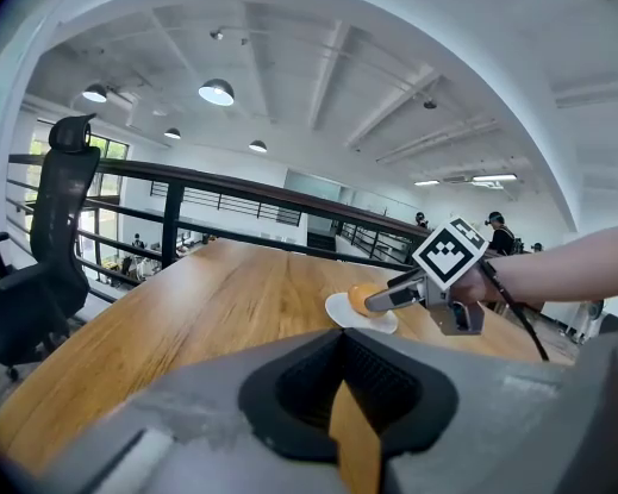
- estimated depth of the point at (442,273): 19.3 cm
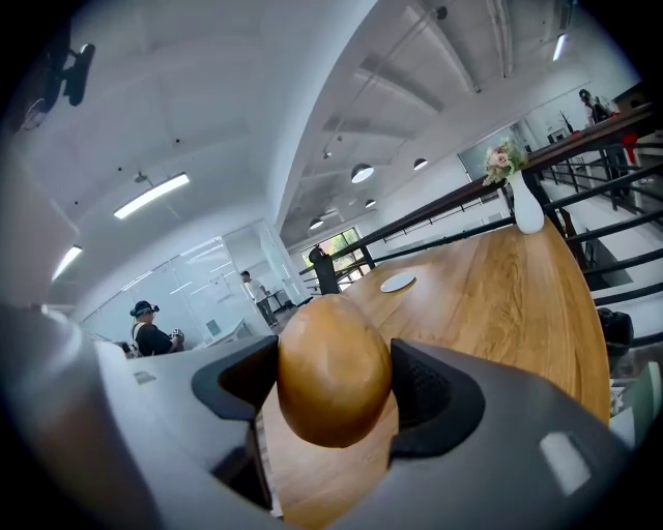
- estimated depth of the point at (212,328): 227.0 cm
